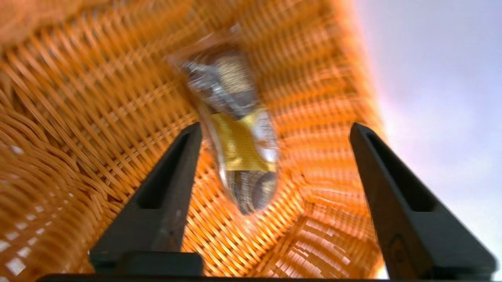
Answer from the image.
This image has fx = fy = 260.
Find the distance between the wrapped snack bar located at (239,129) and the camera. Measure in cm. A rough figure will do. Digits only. 16
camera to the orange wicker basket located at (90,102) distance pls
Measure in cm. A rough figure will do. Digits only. 14
